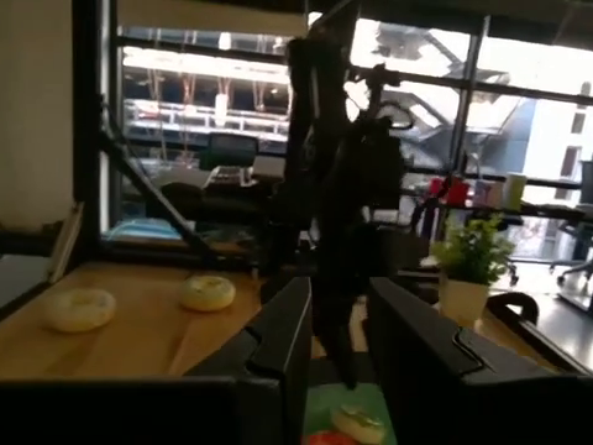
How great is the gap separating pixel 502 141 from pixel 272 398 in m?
3.797

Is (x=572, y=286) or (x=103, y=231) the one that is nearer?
(x=103, y=231)

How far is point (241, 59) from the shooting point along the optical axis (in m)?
3.187

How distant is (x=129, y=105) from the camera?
323.5 cm

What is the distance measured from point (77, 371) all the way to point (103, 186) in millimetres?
389

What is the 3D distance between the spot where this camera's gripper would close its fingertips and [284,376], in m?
0.052

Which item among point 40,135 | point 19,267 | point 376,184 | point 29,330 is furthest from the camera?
point 40,135

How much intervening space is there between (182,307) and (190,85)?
2.967 metres

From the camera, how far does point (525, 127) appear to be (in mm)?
3328

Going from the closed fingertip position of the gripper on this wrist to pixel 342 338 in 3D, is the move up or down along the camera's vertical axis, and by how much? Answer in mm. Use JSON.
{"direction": "down", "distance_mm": 81}

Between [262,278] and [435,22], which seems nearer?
[262,278]

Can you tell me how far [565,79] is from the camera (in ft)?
10.704

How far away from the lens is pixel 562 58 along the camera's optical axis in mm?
3232

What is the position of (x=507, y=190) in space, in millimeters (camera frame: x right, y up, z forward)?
(1302, 194, 2430)

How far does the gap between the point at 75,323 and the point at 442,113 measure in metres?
3.343

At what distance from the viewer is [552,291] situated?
3.219m

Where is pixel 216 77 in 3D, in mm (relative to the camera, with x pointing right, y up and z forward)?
(-633, 1156, 3203)

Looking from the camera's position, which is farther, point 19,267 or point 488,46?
point 488,46

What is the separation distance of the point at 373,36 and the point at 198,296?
3.166 metres

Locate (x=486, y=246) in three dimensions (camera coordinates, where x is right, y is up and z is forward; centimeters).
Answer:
(29.3, -3.7, 60.9)

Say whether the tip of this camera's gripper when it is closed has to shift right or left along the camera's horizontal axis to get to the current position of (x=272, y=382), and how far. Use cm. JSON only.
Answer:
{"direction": "left", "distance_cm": 1.7}

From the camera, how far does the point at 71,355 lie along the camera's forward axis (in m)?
0.445

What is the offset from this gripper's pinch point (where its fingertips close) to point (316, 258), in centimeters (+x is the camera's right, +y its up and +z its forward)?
(0.7, -1.7, 28.0)

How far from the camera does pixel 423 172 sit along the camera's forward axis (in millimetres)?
3377

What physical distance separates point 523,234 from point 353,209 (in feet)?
11.395

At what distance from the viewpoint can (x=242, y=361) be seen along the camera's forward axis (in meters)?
0.062

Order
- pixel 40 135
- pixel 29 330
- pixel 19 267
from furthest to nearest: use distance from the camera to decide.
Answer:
pixel 40 135
pixel 19 267
pixel 29 330
